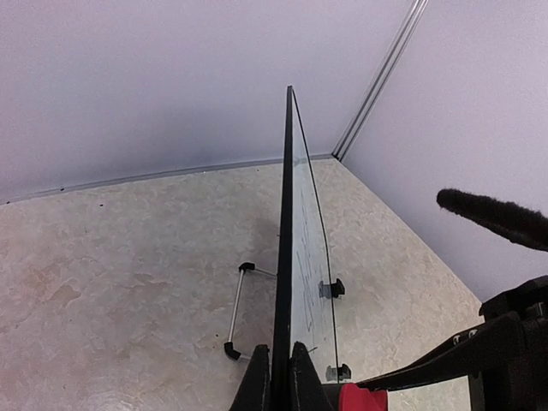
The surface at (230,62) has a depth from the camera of 504 mm.
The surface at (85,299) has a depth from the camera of 315 mm.
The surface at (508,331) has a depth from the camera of 92 mm.
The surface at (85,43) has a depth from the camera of 322 mm.
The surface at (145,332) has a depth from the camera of 321 mm.
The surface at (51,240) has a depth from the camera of 349 mm.
